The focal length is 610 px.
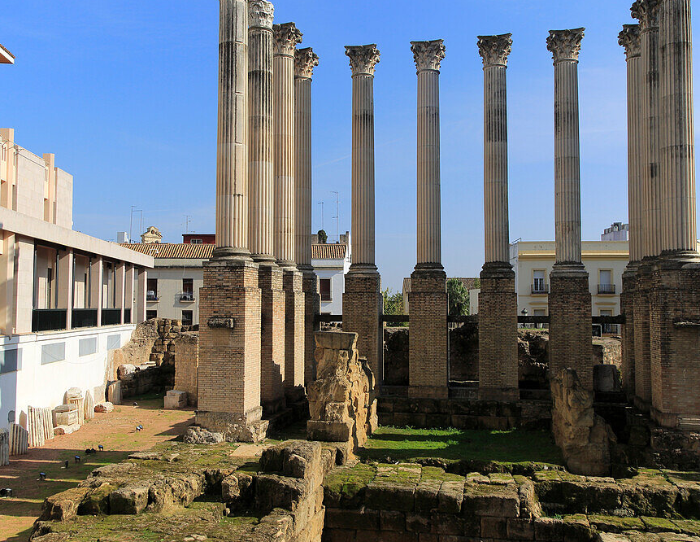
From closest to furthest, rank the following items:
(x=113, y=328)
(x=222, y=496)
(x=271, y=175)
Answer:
(x=222, y=496) → (x=271, y=175) → (x=113, y=328)

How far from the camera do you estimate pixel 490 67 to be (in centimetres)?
2056

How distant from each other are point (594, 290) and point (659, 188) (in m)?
21.6

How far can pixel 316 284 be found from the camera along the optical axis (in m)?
20.9

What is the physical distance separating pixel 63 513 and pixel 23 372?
10919 millimetres

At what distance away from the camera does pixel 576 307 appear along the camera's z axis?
18.3m

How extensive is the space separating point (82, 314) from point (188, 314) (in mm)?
17617

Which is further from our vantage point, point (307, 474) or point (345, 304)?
point (345, 304)

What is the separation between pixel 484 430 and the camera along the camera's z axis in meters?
17.6

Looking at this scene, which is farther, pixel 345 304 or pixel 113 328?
pixel 113 328

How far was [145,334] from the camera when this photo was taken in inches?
1104

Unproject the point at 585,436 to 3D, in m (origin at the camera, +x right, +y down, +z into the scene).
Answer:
(5.04, 3.54, 13.02)

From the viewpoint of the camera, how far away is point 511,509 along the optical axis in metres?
10.00

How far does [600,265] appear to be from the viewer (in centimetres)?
3747

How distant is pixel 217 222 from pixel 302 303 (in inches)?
198

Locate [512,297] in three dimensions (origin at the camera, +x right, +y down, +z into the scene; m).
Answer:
(5.10, 0.83, 19.07)

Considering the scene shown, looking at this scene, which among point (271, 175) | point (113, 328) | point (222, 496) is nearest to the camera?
point (222, 496)

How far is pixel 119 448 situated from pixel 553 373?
40.9 ft

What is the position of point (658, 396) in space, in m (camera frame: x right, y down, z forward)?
(7.42, 3.02, 14.63)

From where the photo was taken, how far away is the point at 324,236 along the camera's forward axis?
50773 millimetres

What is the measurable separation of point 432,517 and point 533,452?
17.5 ft

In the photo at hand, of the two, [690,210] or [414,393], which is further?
[414,393]

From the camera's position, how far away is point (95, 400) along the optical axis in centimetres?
2288
